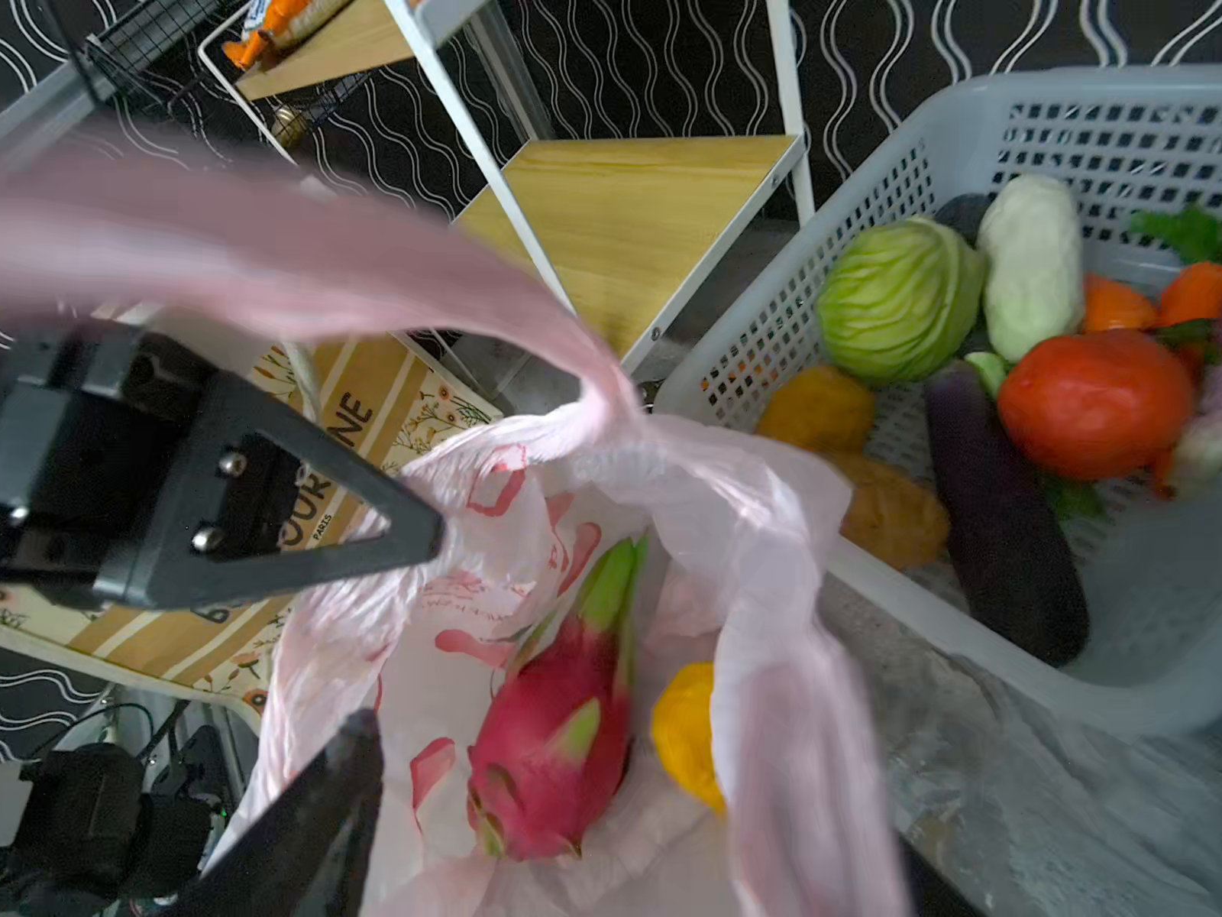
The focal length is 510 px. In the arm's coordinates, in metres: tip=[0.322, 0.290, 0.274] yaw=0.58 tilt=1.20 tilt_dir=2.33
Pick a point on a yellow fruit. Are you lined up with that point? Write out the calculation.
Yellow fruit: at (819, 412)
Where the gripper would land if lowered vertically: (766, 841)
Offset right in the picture ≈ 0.095 m
Offset up in the picture ≈ 0.205 m
Picture right, in the arm's axes = (cos(yaw), sin(yaw)) = (cos(0.58), sin(0.58)) = (0.836, 0.548)
Picture up, in the arm's axes = (-sin(yaw), cos(yaw)) = (-0.548, 0.836)
Move = offset right × picture right + offset up × picture up = 0.095 × (0.836, 0.548) + 0.205 × (-0.548, 0.836) = (-0.033, 0.223) m
Target = tip + move = (0.322, 0.290) + (-0.033, 0.223) = (0.289, 0.513) m
Length of the move = √((-0.033)² + 0.223²) = 0.225 m
Lined up (within 0.02 m)? 0.225 ≥ 0.02, so no
